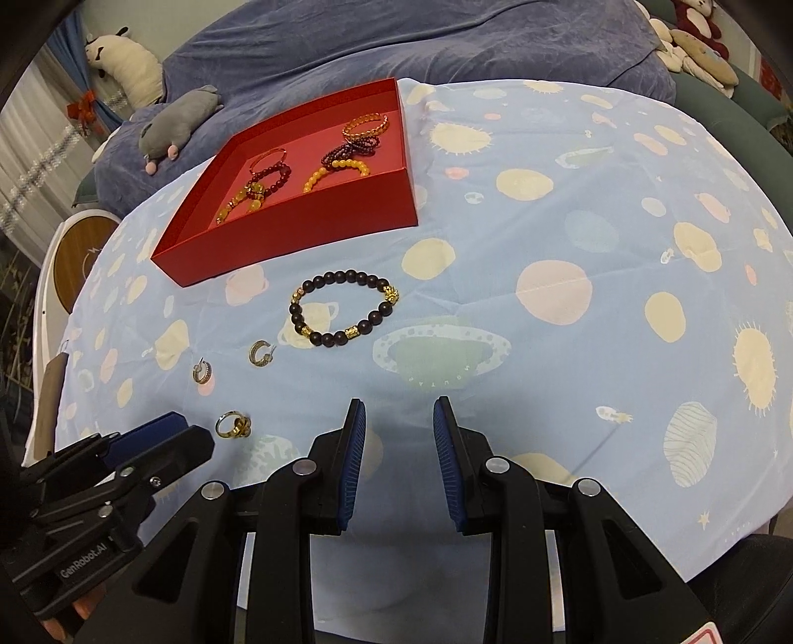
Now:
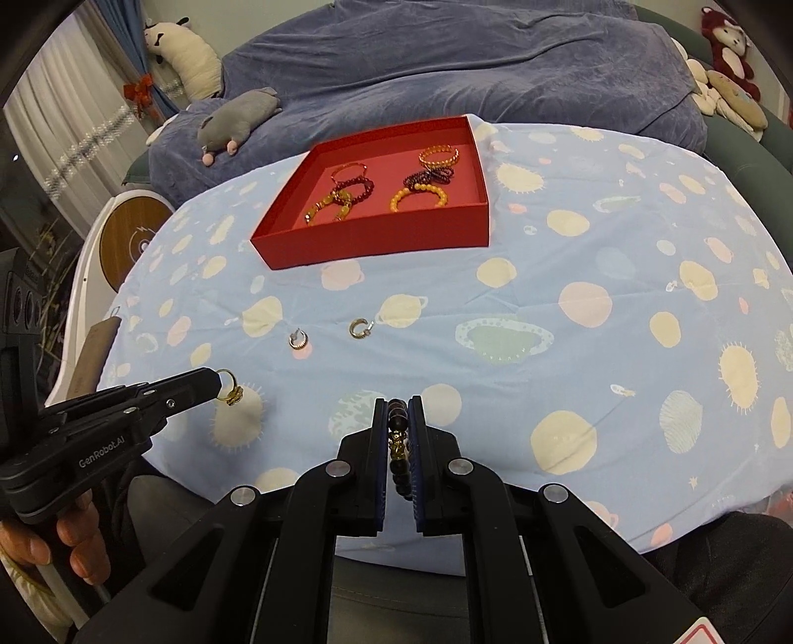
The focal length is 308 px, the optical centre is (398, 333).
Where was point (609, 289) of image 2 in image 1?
[587, 267]
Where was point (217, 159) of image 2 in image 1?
[160, 166]
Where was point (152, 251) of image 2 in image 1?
[94, 275]
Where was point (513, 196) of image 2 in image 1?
[451, 159]
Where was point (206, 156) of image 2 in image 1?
[149, 165]
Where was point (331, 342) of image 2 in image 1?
[232, 372]
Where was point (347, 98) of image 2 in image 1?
[286, 84]
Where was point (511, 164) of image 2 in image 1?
[449, 123]
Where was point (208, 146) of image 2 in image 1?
[150, 154]
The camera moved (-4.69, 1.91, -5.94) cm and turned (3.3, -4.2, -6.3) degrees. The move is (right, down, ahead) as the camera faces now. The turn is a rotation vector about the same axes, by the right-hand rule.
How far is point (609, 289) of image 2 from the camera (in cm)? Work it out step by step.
Same point in image 1: (587, 267)
Lens distortion: too large to triangulate
Depth ≈ 21.6 cm
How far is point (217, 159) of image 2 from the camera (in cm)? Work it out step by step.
Same point in image 1: (160, 166)
Lens distortion: too large to triangulate
Depth ≈ 93.6 cm
